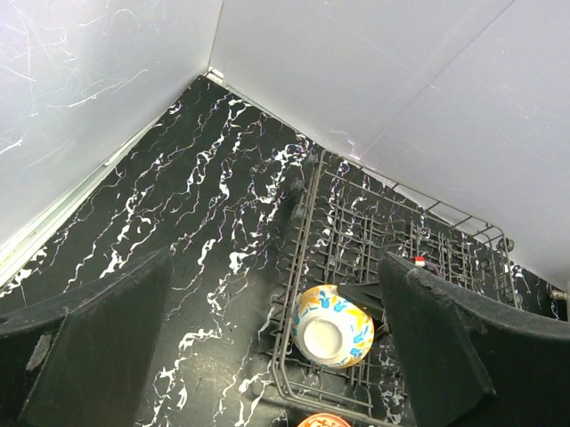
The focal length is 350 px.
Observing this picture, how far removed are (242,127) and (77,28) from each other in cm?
37.8

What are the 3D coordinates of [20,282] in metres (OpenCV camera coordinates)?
(-0.349, 0.090, 0.467)

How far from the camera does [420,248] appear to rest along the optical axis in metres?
0.755

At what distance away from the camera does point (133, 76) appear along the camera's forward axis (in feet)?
1.777

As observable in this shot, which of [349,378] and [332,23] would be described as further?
[332,23]

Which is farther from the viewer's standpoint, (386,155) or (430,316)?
(386,155)

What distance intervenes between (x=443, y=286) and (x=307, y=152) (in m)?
0.686

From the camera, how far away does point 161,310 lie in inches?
5.45

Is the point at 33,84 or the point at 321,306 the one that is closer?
the point at 33,84

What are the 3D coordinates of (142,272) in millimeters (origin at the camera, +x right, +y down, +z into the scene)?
(-46, 19, 117)

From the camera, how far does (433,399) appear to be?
9.6 centimetres

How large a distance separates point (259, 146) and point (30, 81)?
422mm

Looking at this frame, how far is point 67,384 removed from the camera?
0.251ft

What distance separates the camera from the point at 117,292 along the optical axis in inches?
3.90

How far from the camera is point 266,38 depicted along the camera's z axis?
683mm

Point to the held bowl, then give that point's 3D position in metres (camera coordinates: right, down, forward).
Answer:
(334, 326), at (0.075, 0.148, 0.465)

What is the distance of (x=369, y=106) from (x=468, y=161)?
23.0 cm

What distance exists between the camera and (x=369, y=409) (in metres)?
0.556
